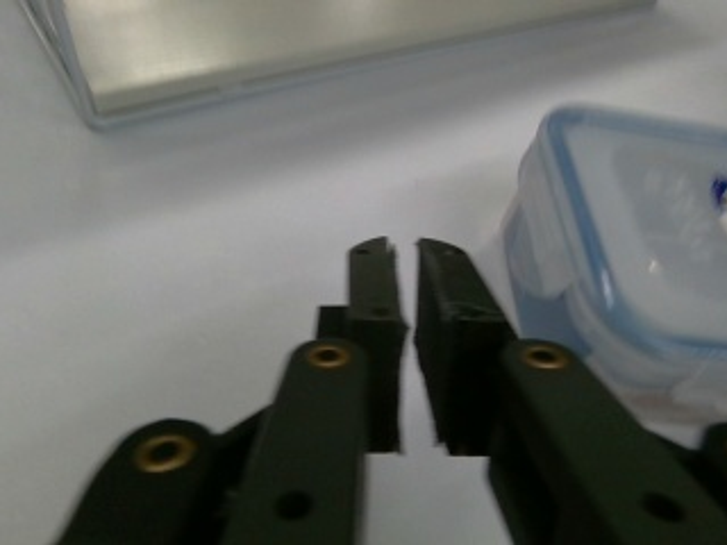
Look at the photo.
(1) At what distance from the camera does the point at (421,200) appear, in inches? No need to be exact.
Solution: 8 inches
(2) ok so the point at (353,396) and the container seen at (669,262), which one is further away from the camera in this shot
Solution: The container seen at (669,262)
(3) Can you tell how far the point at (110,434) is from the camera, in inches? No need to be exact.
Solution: 5 inches
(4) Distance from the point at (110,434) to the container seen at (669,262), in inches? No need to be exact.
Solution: 6 inches
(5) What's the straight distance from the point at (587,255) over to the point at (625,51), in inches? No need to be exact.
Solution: 10 inches
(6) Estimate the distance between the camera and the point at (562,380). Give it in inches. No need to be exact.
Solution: 3 inches
